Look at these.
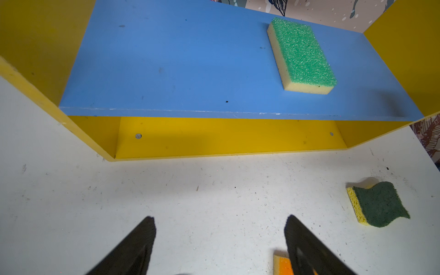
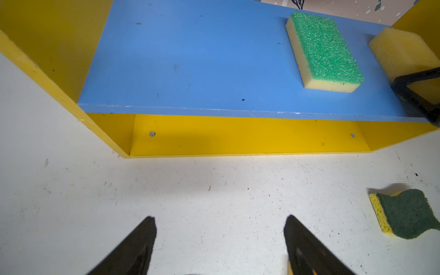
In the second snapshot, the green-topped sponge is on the right.
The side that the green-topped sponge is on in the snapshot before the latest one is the right.
